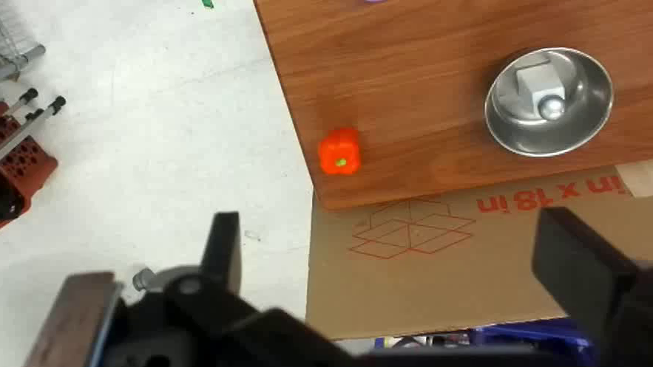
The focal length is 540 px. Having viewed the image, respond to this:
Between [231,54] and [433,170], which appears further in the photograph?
[231,54]

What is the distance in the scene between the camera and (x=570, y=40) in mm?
570

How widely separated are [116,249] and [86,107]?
519mm

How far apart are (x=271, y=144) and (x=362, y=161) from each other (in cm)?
88.7

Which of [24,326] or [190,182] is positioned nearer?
[190,182]

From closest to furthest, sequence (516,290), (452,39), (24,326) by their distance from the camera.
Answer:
(516,290) < (452,39) < (24,326)

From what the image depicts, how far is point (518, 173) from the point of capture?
65.1 centimetres

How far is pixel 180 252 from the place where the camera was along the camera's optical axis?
176.1 cm

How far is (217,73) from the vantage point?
142.9 centimetres

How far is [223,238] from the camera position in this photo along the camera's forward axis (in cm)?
13.6

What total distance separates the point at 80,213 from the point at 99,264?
0.694 ft

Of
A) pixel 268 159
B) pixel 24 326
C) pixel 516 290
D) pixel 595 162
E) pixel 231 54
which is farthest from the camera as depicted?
pixel 24 326

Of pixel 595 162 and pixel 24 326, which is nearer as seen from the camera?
pixel 595 162

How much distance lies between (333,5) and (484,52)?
16.7cm

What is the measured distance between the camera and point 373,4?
56.8 centimetres

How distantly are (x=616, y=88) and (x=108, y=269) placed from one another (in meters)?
1.680

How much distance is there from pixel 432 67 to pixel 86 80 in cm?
118.6

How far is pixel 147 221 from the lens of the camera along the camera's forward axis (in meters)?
1.712

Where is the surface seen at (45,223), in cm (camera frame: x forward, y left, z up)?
(176.2, 93.8, -13.4)

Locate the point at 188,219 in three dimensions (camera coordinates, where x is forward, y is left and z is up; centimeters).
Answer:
(169.1, 43.5, -11.4)

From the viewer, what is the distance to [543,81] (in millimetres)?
535

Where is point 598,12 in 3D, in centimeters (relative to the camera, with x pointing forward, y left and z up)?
(55.4, -26.9, 17.0)

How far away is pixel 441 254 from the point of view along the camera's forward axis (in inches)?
23.50
